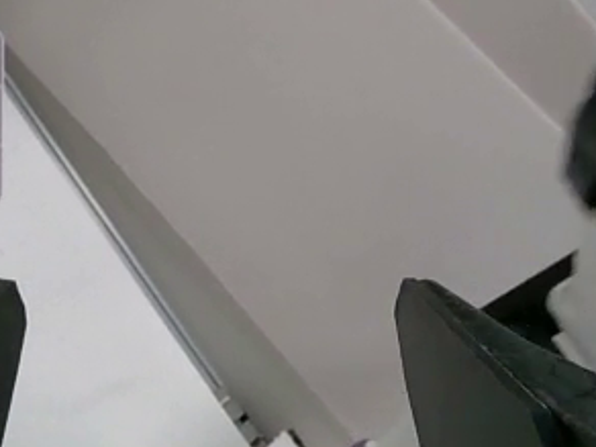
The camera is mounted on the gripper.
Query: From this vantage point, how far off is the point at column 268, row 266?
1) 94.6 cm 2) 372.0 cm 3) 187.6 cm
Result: 1
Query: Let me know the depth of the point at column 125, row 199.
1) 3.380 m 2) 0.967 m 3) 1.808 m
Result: 2
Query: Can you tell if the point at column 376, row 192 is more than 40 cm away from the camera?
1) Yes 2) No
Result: 1
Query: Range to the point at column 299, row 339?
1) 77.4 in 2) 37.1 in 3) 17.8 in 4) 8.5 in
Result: 2
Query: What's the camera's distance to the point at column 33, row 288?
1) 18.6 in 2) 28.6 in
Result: 2
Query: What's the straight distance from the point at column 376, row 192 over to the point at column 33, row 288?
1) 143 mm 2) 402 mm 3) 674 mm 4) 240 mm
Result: 2
